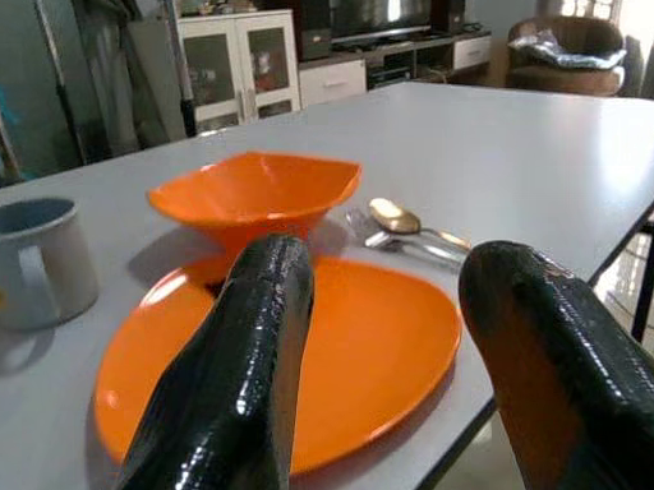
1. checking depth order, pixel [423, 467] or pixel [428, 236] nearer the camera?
pixel [423, 467]
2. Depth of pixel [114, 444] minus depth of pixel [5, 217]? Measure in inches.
-6.0 inches
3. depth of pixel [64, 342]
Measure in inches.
14.8 inches
